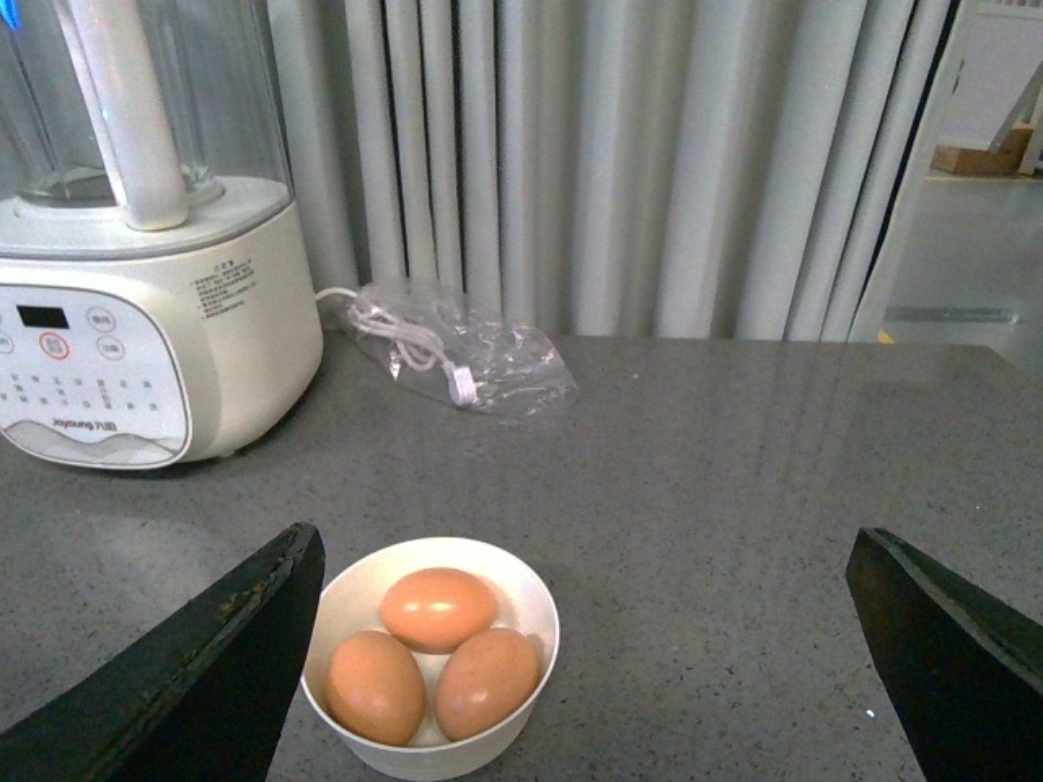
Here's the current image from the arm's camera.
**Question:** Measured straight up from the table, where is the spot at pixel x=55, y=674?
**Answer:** 0 mm.

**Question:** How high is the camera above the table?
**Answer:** 288 mm.

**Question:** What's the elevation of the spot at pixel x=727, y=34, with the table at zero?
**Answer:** 278 mm.

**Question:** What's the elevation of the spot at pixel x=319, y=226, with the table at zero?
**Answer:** 114 mm.

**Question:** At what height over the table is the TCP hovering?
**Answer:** 218 mm.

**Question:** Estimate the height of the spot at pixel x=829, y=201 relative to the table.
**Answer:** 143 mm.

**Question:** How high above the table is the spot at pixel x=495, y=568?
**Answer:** 39 mm.

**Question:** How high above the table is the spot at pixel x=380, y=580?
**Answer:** 37 mm.

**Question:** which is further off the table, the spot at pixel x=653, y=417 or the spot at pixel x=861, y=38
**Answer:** The spot at pixel x=861, y=38.

